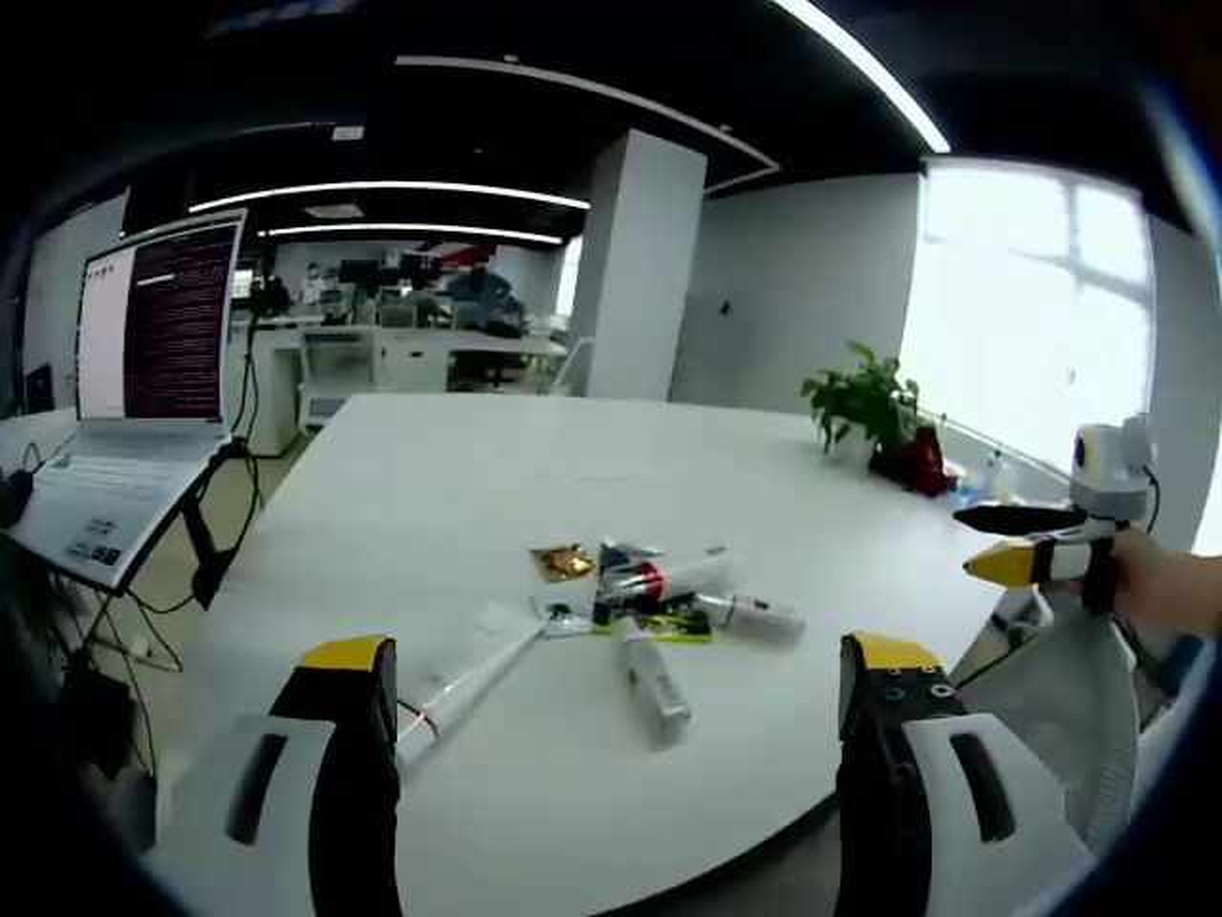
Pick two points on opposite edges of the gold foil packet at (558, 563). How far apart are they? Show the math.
Actual size ~ 6.2 cm
Edge pixels: (539, 566), (592, 559)
Size in the image = sqrt((592 - 539)**2 + (566 - 559)**2) = 53 px
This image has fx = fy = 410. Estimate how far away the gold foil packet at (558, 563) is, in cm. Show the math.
Depth = focal length * actual size / size in the image = 410 * 6.2 / 53 = 48.0 cm
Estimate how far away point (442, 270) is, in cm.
452.1
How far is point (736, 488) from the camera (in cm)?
75.3
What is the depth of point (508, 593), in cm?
38.3
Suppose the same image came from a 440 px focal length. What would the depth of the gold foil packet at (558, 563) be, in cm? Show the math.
Depth = focal length * actual size / size in the image = 440 * 6.2 / 53 = 51.5 cm
